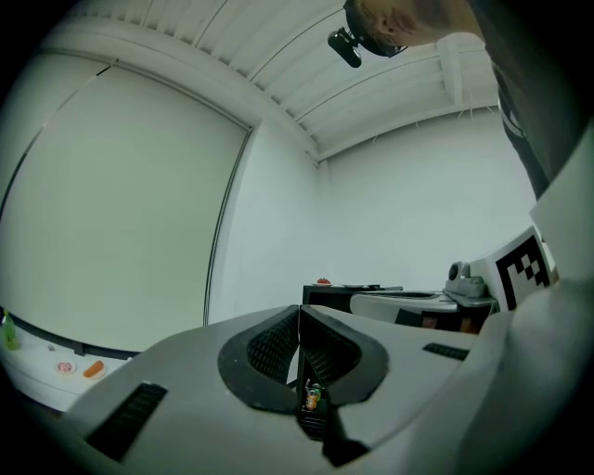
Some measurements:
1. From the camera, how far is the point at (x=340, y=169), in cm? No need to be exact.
165 centimeters
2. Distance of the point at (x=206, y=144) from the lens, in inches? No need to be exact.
36 inches
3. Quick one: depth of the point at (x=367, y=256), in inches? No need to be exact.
50 inches
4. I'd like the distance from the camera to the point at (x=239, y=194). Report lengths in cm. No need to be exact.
91 centimeters
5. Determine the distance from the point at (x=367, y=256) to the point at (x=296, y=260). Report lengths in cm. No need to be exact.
67 centimeters
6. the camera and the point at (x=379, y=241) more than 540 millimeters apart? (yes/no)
yes
